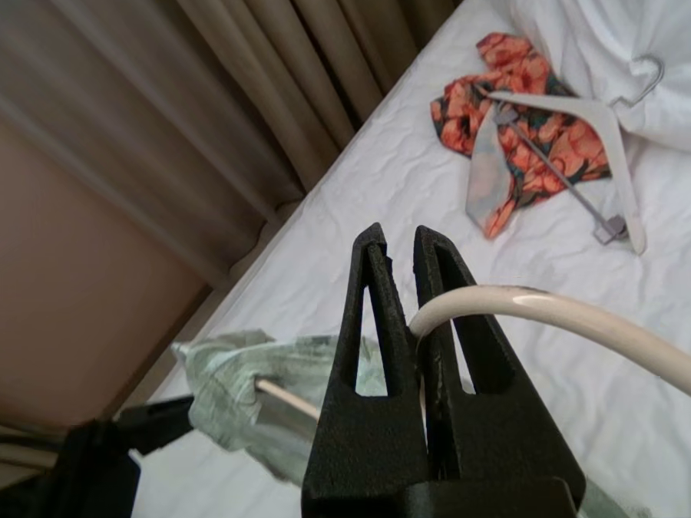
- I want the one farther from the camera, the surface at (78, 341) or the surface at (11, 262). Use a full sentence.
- Of the surface at (78, 341) and the surface at (11, 262), the one with the larger depth is the surface at (78, 341).
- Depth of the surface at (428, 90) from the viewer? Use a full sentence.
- In this image, the depth of the surface at (428, 90) is roughly 1.12 m.
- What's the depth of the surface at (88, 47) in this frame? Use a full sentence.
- The depth at the surface at (88, 47) is 1.40 m.
